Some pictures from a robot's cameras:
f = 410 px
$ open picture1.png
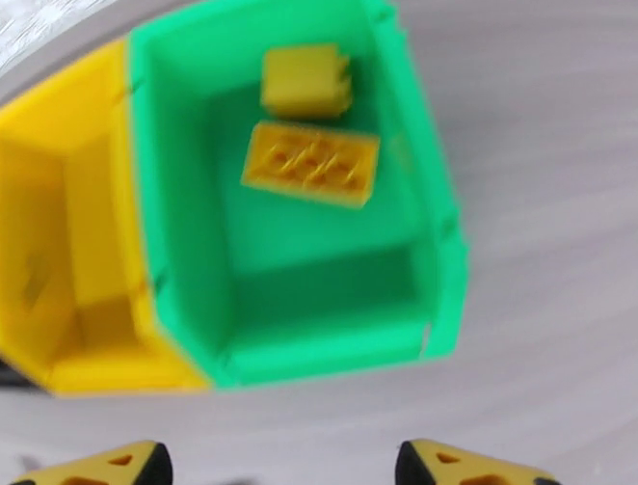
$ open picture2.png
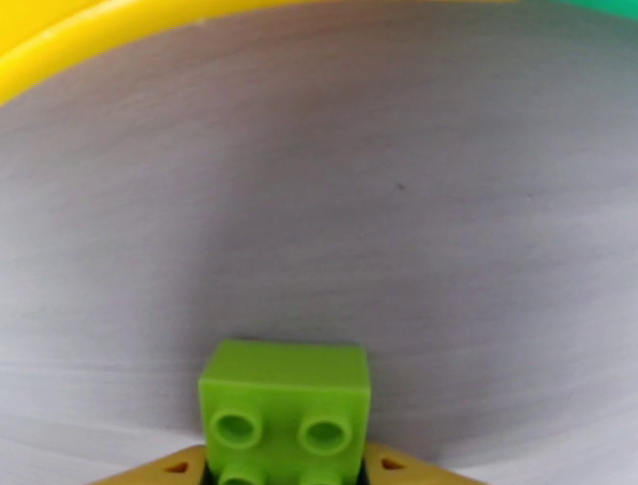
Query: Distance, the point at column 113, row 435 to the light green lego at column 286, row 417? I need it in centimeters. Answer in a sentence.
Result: The distance of the point at column 113, row 435 from the light green lego at column 286, row 417 is about 6.6 centimeters.
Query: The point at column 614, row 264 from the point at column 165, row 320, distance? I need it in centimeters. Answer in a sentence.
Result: Going straight from the point at column 614, row 264 to the point at column 165, row 320 covers 10.7 centimeters.
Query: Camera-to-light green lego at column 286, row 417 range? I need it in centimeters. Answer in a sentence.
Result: The estimated depth of the light green lego at column 286, row 417 from the camera is 6.8 centimeters.
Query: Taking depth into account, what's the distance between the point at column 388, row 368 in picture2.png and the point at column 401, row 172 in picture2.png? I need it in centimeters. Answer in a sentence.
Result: Measured point to point, the point at column 388, row 368 in picture2.png and the point at column 401, row 172 in picture2.png are 4.2 centimeters apart.
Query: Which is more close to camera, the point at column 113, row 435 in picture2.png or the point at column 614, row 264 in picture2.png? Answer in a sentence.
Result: The point at column 113, row 435 in picture2.png and the point at column 614, row 264 in picture2.png differ in depth, and the closer of them is the point at column 614, row 264 in picture2.png.
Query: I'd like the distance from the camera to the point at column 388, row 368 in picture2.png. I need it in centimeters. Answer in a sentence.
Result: Along the camera's viewing axis, the point at column 388, row 368 in picture2.png is 8.5 centimeters out.
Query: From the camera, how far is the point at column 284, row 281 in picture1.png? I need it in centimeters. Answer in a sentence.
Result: Measured from the camera, the point at column 284, row 281 in picture1.png is 22.0 centimeters away.
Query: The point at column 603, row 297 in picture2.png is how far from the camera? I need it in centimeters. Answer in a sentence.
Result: The point at column 603, row 297 in picture2.png appears at a camera distance of 7.8 centimeters.
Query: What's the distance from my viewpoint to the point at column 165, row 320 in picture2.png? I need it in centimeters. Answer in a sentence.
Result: The camera is separated from the point at column 165, row 320 in picture2.png by 8.7 centimeters.
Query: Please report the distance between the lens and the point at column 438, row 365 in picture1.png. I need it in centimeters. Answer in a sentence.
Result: Along the camera's viewing axis, the point at column 438, row 365 in picture1.png is 20.8 centimeters out.
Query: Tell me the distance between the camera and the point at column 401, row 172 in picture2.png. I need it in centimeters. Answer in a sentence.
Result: Looking through the camera, the point at column 401, row 172 in picture2.png is about 7.7 centimeters away.
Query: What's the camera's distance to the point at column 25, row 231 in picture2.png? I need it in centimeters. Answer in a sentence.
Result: The range from the camera to the point at column 25, row 231 in picture2.png is 8.7 centimeters.
